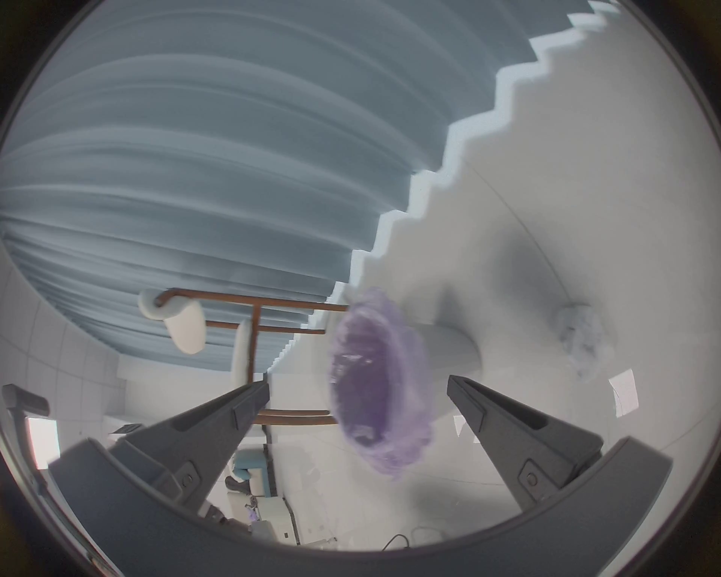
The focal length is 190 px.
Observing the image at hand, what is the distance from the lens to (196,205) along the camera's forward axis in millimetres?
421

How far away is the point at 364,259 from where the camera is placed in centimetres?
76.2

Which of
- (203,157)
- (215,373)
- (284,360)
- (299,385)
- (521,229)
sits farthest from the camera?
(215,373)

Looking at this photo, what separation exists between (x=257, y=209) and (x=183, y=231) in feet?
1.012

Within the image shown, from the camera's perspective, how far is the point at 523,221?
27.5 cm

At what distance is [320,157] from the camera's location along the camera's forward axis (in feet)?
1.310

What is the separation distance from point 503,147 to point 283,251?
0.719 m

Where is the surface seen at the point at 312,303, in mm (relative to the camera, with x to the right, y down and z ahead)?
(-178, 52, 719)

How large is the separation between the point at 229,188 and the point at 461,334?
2.263 feet

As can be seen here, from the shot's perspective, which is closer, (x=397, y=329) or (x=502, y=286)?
(x=397, y=329)

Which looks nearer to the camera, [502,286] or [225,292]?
[502,286]

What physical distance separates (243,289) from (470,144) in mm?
985

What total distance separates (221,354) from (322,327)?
1.521 meters

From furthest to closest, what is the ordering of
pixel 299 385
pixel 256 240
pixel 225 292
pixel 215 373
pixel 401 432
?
pixel 215 373, pixel 299 385, pixel 225 292, pixel 256 240, pixel 401 432

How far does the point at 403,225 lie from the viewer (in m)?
0.574

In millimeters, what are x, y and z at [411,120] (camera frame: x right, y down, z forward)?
(119, -384, 350)

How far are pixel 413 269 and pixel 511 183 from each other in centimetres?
31.4

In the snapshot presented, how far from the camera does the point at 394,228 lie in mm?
613

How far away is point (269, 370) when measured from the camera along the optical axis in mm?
2765

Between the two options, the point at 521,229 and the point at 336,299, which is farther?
the point at 336,299

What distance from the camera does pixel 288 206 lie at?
53.1 centimetres

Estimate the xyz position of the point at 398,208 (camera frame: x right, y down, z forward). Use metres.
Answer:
(0.120, -0.251, 0.570)

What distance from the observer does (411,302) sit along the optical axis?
1.692ft
